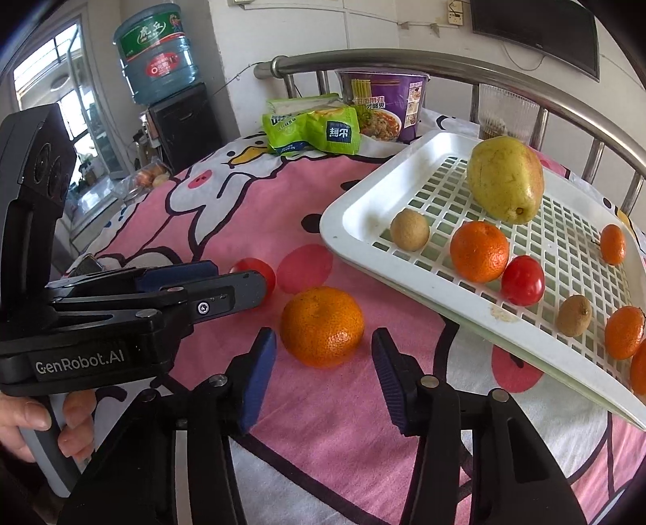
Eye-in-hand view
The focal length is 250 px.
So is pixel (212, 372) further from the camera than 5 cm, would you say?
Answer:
Yes
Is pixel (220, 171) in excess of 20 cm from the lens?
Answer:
Yes
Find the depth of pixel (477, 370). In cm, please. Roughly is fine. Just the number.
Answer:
11
